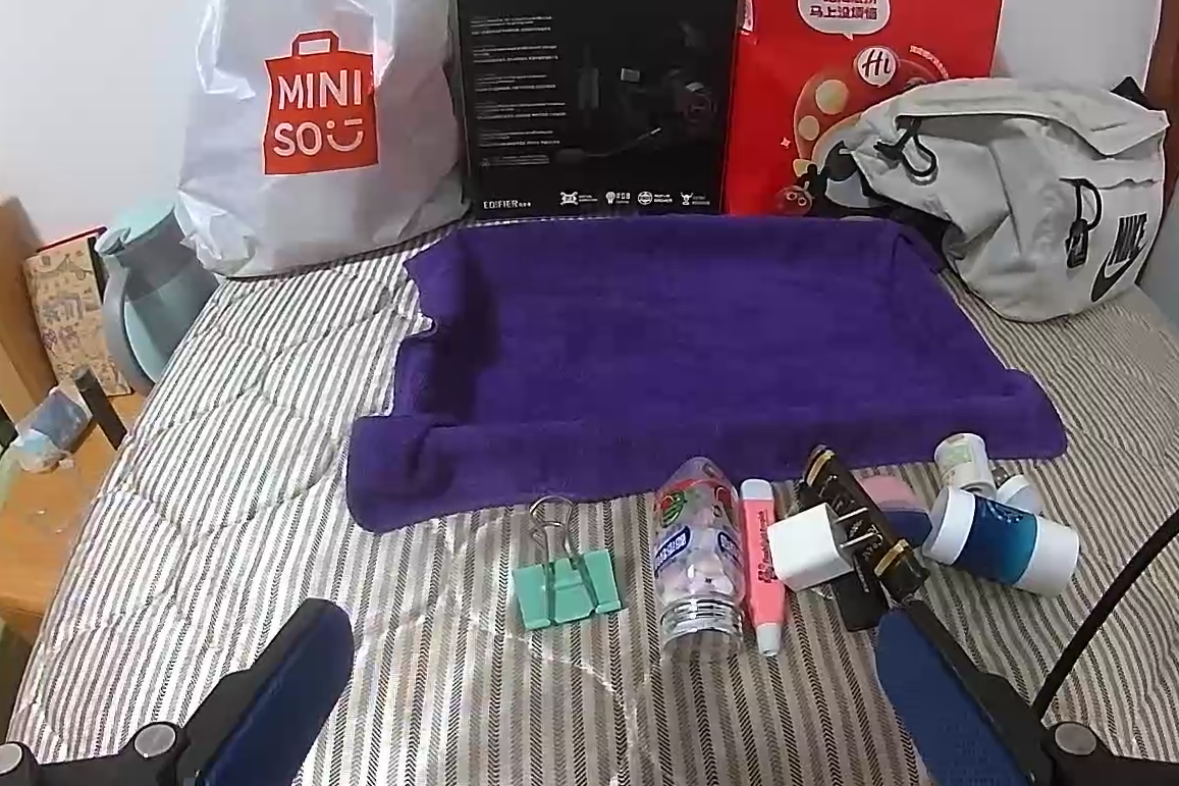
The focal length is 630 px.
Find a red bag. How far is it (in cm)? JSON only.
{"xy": [855, 9], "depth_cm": 36.5}
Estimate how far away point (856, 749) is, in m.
0.206
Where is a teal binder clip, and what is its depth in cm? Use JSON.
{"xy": [572, 584], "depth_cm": 25.2}
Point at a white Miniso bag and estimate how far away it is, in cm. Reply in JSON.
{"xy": [322, 143], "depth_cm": 36.9}
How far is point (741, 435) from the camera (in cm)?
28.7
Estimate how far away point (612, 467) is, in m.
0.288
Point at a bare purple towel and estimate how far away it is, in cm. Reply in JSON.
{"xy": [588, 355], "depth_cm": 36.9}
